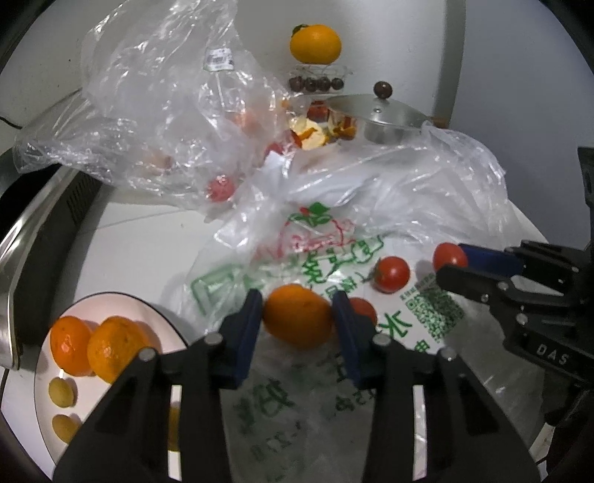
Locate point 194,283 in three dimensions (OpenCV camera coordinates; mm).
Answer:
(-72, 31, 149)

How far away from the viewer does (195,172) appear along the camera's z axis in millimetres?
203

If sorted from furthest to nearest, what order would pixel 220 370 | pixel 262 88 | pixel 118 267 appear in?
pixel 262 88 → pixel 118 267 → pixel 220 370

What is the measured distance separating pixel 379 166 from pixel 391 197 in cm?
3.2

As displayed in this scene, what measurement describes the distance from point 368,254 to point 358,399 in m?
0.114

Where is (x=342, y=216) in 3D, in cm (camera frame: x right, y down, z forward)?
(3.4, -1.7, 16.5)

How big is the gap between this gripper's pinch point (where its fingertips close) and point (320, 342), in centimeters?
3.0

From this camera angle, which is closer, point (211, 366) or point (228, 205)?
point (211, 366)

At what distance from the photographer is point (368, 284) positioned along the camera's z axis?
0.537 ft

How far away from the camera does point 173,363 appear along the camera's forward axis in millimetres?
65

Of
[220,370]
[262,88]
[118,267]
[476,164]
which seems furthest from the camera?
[262,88]

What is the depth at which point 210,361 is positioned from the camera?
6.7 centimetres

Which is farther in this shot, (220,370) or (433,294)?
(433,294)

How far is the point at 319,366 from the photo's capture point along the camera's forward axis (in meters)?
0.124

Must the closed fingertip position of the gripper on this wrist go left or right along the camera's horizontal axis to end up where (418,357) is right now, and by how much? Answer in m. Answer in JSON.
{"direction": "right", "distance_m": 0.047}

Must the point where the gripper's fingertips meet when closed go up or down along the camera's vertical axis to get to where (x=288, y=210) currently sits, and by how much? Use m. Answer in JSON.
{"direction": "up", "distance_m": 0.055}

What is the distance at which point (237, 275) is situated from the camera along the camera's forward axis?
0.495 feet

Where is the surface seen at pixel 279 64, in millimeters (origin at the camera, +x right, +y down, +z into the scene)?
(-35, -388, 392)

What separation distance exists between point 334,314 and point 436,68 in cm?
87.5

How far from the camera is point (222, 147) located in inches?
7.58

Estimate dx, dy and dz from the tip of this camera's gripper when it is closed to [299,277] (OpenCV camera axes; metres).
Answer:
(0.003, -0.007, 0.037)

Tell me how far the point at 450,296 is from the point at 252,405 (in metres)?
0.167

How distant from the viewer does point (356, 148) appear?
15.5cm

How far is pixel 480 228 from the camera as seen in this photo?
6.06 inches

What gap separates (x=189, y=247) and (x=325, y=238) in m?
0.120

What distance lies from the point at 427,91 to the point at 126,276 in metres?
0.916
